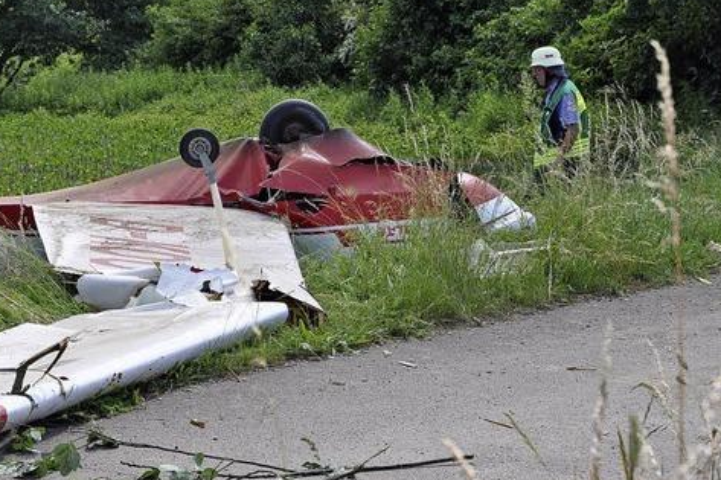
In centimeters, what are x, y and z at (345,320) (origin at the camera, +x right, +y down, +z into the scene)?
(-9, 46, 753)

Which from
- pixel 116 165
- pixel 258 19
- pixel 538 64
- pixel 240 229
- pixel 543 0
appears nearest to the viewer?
pixel 240 229

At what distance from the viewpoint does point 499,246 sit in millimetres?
8700

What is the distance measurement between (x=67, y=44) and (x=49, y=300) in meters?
28.6

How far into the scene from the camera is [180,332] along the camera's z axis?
21.5 ft

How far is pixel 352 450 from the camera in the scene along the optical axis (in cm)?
545

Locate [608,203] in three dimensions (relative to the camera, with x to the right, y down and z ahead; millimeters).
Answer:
(1758, -259, 9294)

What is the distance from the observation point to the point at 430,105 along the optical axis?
23.4 metres

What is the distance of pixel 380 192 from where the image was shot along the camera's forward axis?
9.22m

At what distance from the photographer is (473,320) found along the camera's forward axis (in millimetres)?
7925

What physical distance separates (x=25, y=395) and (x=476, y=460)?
6.24ft

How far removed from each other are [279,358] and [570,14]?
631 inches

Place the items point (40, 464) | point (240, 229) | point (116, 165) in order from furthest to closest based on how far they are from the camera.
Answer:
1. point (116, 165)
2. point (240, 229)
3. point (40, 464)

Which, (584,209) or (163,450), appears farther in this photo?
(584,209)

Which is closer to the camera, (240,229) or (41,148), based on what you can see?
(240,229)

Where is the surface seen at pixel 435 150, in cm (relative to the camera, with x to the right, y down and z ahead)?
(113, -136, 1981)

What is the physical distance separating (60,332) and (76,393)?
39.1 inches

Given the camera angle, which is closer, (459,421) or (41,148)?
(459,421)

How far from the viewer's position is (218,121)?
25317 mm

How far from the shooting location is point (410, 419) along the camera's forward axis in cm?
592

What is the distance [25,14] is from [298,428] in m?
29.2

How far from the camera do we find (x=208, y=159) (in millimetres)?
8634

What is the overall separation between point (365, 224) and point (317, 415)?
9.83 ft
